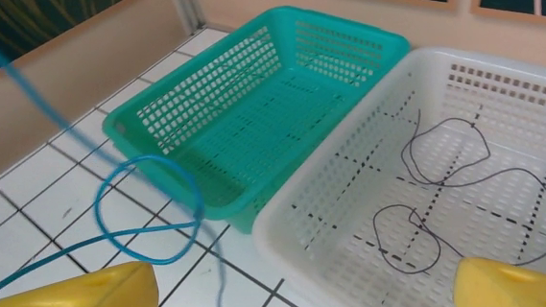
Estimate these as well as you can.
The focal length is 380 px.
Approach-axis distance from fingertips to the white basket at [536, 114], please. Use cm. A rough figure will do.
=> Still 34 cm.
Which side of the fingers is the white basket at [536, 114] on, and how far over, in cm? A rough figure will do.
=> Should be 28 cm right.
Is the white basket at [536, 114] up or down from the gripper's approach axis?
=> Go down.
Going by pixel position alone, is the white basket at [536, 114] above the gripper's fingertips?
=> Yes.
